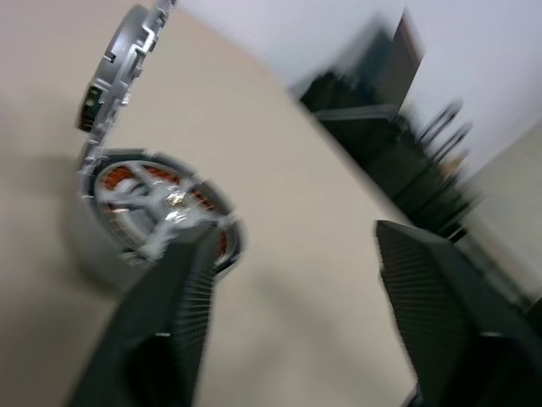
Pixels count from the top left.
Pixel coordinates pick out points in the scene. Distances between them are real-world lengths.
Going straight from the spot at x=447, y=277 to the spot at x=165, y=179 covers 6.6 inches.
Going straight from the spot at x=94, y=100 to the spot at x=118, y=208 covers 2.1 inches.
Going straight from the spot at x=190, y=218 to the spot at x=163, y=202 covers 0.7 inches.
The depth of the spot at x=94, y=100 is 5.0 inches.
The estimated depth of the spot at x=447, y=277 from the camera is 2.7 inches.
In this image, the depth of the spot at x=163, y=202 is roughly 7.1 inches.
The estimated depth of the spot at x=190, y=218 from the camera is 7.4 inches.
